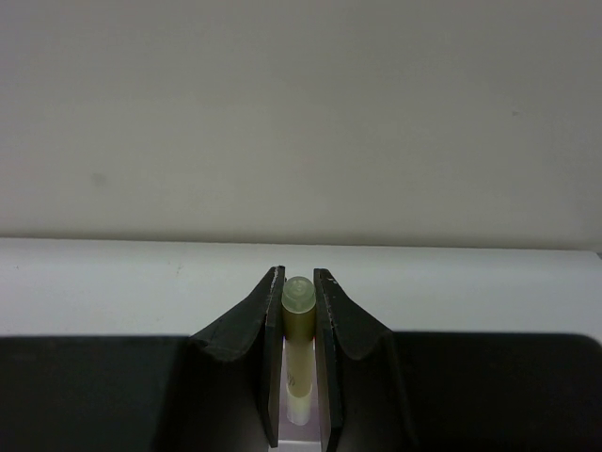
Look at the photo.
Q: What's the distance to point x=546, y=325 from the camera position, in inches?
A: 15.6 in
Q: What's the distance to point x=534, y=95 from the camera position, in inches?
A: 13.4 in
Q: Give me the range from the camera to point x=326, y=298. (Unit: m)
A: 0.108 m
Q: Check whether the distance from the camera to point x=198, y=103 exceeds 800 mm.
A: No
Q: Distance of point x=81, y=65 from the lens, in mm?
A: 318 mm
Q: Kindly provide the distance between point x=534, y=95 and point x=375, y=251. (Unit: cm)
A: 23.3 cm
